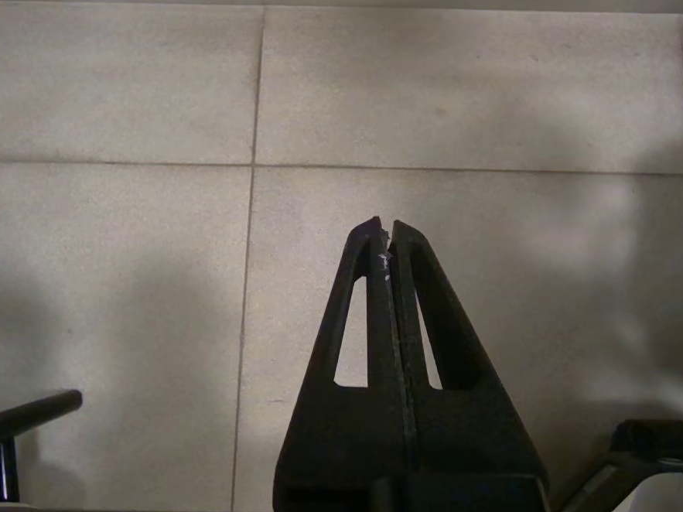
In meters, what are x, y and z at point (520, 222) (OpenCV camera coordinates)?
(0.234, -0.044, 0.665)

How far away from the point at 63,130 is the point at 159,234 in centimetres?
20.4

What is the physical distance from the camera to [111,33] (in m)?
0.72

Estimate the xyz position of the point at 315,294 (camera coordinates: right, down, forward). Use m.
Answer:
(-0.034, 0.049, 0.656)

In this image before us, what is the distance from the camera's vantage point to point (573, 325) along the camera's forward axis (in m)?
0.64

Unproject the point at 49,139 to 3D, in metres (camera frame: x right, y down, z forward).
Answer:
(-0.403, -0.160, 0.697)

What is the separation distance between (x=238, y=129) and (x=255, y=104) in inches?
1.65

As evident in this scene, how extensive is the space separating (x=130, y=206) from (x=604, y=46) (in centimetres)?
68.1

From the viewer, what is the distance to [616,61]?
2.269ft

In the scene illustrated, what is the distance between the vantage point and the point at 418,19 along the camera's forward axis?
708mm

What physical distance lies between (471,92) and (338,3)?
0.22 metres

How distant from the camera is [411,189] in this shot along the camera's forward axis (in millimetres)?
676

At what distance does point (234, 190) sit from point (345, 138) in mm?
164

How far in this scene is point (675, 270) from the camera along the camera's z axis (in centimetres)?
65.1

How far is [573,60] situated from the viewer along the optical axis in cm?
69.4

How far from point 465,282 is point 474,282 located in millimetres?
12

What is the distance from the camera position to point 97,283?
66.8 centimetres

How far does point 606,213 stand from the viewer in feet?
2.18
